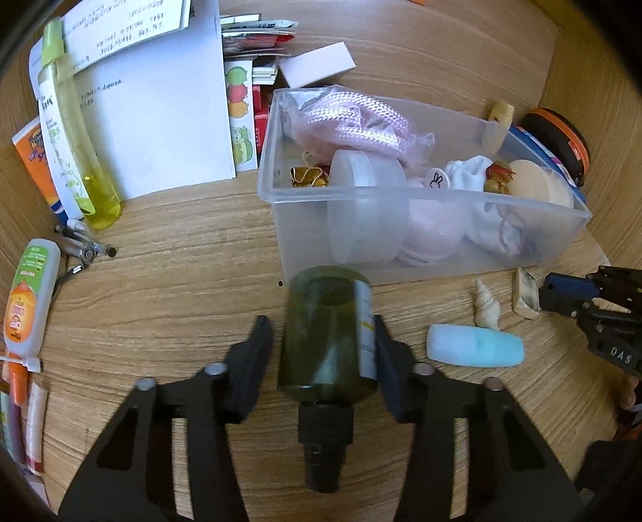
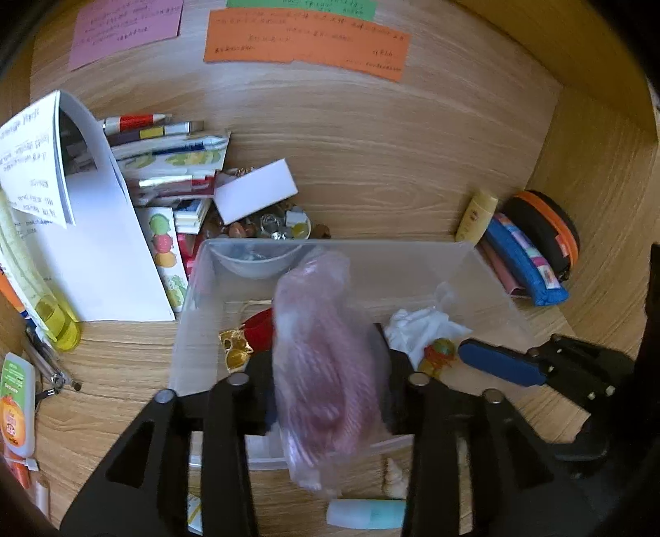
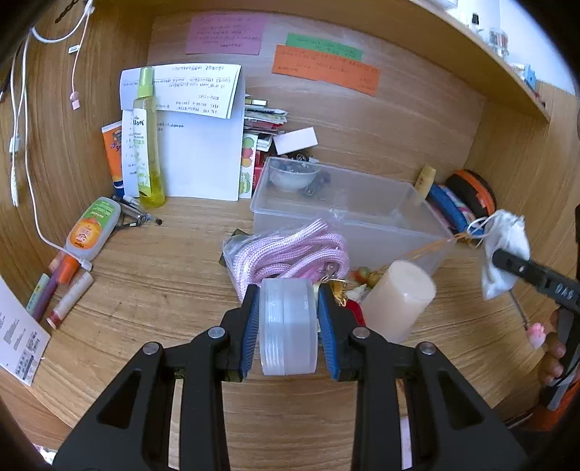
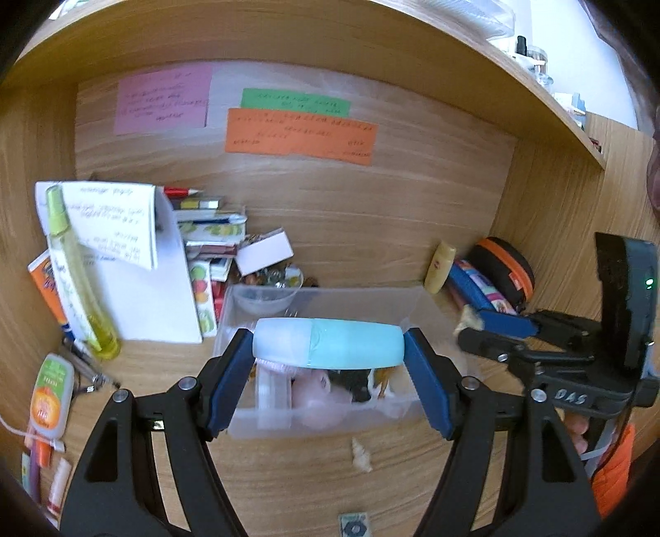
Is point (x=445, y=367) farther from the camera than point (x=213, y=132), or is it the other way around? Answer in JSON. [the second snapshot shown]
{"result": "point (x=213, y=132)"}
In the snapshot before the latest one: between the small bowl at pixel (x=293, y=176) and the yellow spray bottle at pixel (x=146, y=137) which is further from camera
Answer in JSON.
{"result": "small bowl"}
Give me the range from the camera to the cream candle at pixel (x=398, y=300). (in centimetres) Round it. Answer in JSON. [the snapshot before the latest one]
{"result_cm": 17}
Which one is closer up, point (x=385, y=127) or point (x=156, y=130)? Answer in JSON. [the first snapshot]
{"result": "point (x=385, y=127)"}
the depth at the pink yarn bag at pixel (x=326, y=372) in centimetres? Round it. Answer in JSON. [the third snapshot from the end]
{"result_cm": 8}
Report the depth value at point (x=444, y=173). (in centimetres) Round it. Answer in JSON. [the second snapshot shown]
{"result_cm": 32}
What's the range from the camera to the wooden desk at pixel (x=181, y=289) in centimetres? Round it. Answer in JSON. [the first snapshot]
{"result_cm": 14}
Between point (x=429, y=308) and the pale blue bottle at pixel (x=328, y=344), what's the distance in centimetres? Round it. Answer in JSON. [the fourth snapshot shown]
{"result_cm": 24}
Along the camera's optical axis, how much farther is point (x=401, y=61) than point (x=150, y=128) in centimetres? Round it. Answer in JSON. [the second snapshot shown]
{"result_cm": 5}
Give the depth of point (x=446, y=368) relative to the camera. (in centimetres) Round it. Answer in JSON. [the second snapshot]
{"result_cm": 15}
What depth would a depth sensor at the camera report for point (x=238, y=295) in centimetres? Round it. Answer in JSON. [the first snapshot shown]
{"result_cm": 14}
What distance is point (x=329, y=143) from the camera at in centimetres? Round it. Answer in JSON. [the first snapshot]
{"result_cm": 12}
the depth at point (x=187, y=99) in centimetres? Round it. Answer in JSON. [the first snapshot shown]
{"result_cm": 15}
